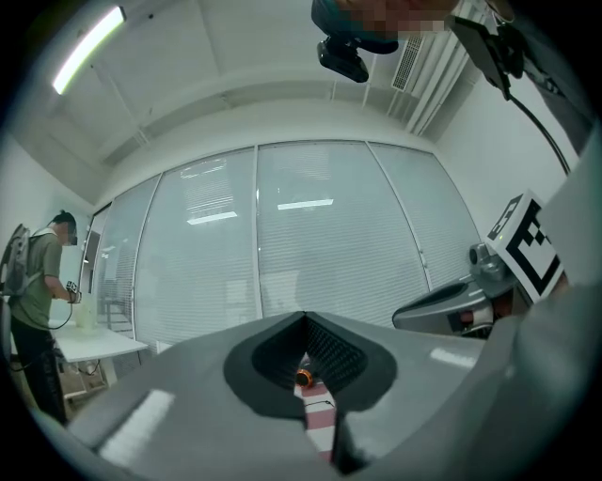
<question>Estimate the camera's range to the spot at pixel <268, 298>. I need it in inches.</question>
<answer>Estimated at 28.7 in.</answer>
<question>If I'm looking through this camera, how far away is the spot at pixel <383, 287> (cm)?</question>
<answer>Roughly 73.0 cm from the viewpoint.</answer>
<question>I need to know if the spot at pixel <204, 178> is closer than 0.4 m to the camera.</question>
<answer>nope</answer>
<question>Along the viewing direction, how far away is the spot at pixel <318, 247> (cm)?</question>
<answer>It's 82.3 cm away.</answer>
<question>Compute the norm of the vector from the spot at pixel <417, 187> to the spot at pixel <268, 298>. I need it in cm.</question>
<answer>About 145.5 cm.</answer>
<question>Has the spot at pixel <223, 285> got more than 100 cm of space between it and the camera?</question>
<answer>nope</answer>
